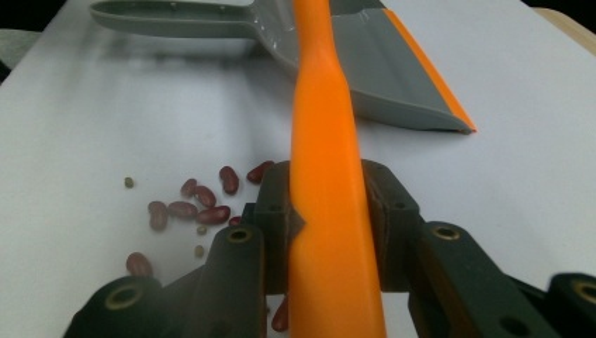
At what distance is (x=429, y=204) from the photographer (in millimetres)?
168

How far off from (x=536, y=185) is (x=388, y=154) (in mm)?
91

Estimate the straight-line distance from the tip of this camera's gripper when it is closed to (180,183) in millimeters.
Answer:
87

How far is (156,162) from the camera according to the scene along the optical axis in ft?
0.56

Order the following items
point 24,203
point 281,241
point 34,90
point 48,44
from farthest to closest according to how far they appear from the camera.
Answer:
1. point 48,44
2. point 34,90
3. point 24,203
4. point 281,241

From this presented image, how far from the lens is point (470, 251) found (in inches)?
2.43

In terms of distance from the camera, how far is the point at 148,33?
203mm

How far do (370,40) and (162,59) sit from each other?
17.7 cm

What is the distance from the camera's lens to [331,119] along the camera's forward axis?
9.1 centimetres

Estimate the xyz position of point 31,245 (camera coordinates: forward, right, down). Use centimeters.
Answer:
(13.5, -11.8, 3.4)

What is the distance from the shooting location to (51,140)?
0.570ft

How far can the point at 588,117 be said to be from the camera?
0.23 meters

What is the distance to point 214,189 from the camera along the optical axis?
16.2cm

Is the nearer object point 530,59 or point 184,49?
point 184,49

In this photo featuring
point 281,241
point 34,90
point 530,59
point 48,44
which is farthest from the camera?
point 530,59

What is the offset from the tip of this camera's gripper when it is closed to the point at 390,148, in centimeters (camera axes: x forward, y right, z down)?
(8.1, 5.0, -1.9)

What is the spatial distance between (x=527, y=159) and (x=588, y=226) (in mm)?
49

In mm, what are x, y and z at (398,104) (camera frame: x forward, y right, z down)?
(187, 62, -39)

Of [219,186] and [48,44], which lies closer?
[219,186]

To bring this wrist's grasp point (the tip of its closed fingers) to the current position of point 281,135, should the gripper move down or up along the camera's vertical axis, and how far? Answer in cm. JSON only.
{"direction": "up", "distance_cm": 2.7}

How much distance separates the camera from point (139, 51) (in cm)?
23.6

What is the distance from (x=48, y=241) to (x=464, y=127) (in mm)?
240

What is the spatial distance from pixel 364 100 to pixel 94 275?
166mm

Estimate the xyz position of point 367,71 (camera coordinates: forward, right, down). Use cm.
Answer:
(24.2, 5.6, -7.7)

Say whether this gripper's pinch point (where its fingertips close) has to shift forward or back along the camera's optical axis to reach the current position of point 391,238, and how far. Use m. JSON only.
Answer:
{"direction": "back", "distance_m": 0.038}

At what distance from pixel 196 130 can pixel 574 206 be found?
0.23 m

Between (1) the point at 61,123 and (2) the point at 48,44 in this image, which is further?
(2) the point at 48,44
